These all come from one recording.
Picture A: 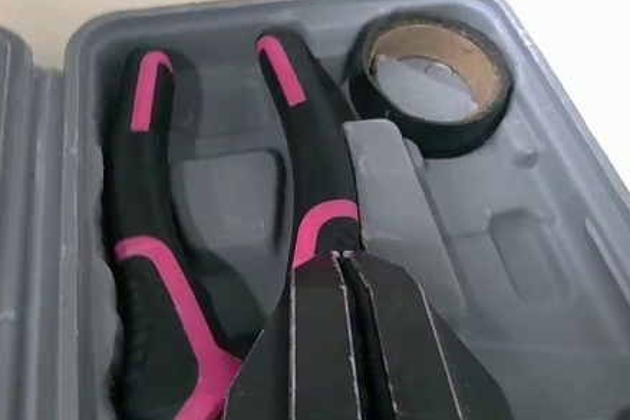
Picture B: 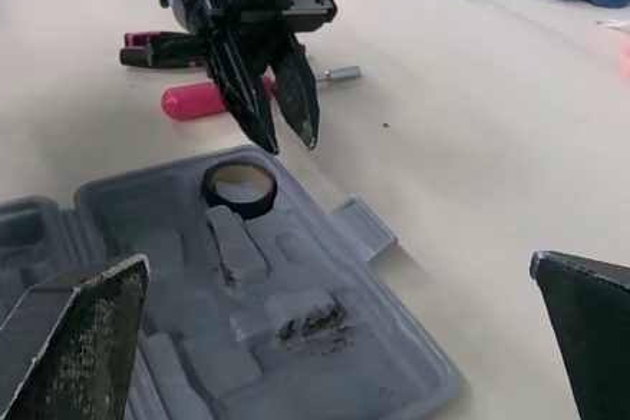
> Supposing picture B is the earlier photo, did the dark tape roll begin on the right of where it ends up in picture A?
no
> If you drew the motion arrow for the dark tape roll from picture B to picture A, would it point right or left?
right
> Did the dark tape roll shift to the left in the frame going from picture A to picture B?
yes
